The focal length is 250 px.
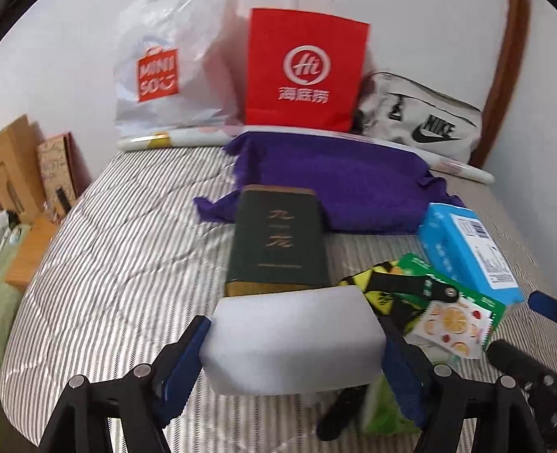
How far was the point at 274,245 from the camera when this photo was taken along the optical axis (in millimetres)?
194

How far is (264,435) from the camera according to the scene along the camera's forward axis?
0.138 meters

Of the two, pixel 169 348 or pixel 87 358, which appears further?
pixel 87 358

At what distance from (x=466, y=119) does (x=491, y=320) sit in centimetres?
53.5

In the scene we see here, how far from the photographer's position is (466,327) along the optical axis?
5.88 inches

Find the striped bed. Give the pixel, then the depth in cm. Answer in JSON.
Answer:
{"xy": [112, 264], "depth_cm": 24.3}

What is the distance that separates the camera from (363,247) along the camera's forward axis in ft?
0.952

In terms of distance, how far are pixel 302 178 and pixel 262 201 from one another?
6.27 inches

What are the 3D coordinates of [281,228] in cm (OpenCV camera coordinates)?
(0.3, 0.2, 20.9)

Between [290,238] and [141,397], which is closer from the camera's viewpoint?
[141,397]

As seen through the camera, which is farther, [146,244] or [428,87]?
[428,87]

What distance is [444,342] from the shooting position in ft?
0.475

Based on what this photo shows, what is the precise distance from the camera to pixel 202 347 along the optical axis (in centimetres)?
9.4

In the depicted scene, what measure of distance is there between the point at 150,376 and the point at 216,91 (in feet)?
1.531

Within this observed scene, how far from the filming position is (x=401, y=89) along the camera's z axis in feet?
1.454

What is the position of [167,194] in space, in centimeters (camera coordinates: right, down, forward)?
(-16.2, -4.9, 34.0)

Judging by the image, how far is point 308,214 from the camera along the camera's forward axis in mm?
226

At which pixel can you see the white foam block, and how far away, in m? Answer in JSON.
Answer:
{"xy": [296, 338], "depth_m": 0.094}

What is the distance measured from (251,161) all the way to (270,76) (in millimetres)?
212
